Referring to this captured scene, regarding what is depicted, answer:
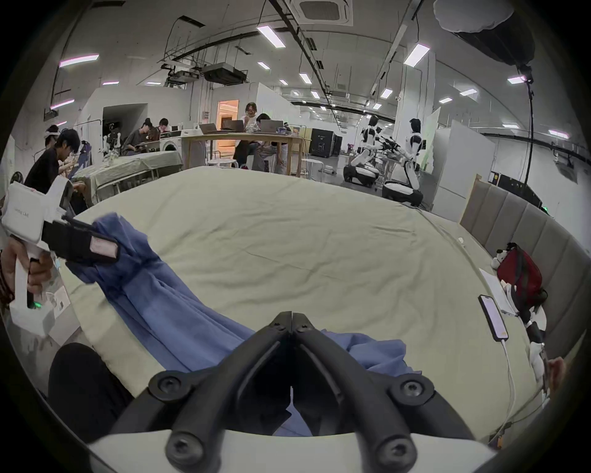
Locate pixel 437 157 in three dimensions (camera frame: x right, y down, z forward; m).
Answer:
(2.610, -1.462, 2.320)

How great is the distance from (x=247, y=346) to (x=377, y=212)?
0.762 metres

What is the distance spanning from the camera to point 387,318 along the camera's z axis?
258 millimetres

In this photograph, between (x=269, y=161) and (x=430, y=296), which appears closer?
(x=430, y=296)

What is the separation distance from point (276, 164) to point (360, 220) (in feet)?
7.378

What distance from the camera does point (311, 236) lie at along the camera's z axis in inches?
18.19

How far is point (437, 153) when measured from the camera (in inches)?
91.25

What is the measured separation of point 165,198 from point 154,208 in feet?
0.338

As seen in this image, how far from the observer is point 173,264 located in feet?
0.980

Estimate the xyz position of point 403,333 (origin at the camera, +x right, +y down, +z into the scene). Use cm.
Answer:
(18.2, 16.3, 23.1)

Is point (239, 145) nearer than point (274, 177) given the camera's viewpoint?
No

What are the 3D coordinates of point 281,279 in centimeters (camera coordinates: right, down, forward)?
(-2.6, 7.9, 31.5)

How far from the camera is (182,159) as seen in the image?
2038 mm

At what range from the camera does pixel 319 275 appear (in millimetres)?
336

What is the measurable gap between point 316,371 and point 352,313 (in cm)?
23.3

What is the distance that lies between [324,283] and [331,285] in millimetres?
14

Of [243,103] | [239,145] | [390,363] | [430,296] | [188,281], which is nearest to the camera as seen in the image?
[390,363]

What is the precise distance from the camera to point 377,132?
300.9 centimetres

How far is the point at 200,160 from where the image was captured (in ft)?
7.892

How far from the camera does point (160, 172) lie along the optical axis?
1.566m

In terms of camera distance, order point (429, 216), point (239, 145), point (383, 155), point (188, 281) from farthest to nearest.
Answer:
point (383, 155), point (239, 145), point (429, 216), point (188, 281)

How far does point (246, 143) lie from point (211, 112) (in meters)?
6.009
